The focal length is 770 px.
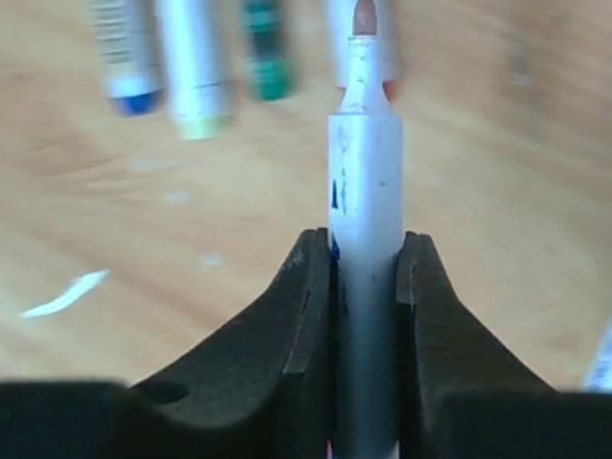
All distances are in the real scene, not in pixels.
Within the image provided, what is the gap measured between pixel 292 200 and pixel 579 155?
0.080 metres

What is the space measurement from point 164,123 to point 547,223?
0.110 m

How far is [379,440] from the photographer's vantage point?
119 millimetres

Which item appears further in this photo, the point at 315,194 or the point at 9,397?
the point at 315,194

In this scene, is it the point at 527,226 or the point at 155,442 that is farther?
the point at 527,226

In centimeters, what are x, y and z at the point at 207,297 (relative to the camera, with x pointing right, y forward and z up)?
(-2.9, 24.2, -2.0)

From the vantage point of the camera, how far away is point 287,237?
0.225 meters

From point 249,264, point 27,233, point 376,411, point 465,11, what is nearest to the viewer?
point 376,411

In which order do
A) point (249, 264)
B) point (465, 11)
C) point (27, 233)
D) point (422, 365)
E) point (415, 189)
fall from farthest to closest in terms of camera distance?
point (27, 233), point (249, 264), point (415, 189), point (465, 11), point (422, 365)

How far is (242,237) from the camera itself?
0.229 metres

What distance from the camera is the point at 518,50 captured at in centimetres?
18.3

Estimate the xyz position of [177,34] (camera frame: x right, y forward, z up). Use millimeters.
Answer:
(-33, 199, 51)

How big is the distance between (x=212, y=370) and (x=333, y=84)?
0.129m

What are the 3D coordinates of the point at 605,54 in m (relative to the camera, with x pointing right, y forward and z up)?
(0.073, 0.176, 0.043)

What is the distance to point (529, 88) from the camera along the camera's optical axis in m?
0.186

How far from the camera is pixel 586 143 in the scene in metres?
0.187

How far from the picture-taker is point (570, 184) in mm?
192

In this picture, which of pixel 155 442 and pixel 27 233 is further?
pixel 27 233

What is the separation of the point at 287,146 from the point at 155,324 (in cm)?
7.7

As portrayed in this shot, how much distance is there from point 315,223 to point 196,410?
150mm

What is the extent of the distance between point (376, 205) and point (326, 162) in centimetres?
8.9

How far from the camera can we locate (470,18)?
0.602 feet

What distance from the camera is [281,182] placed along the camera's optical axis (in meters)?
0.218
